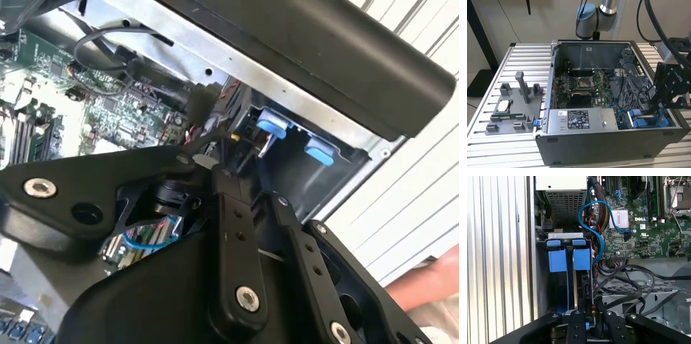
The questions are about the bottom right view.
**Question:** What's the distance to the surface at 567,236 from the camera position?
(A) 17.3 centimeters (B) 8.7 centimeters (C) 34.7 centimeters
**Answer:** A

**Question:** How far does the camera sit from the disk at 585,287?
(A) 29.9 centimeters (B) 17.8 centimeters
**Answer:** B

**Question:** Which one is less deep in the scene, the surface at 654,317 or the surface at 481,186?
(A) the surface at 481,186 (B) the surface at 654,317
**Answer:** B

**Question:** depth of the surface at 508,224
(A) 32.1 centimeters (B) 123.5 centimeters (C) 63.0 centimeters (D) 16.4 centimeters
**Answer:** A

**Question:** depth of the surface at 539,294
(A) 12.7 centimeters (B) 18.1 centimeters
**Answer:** B

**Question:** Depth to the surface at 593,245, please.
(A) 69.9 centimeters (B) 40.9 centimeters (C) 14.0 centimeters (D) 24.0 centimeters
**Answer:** D

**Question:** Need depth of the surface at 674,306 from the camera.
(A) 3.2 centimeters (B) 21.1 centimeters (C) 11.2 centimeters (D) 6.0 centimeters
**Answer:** B

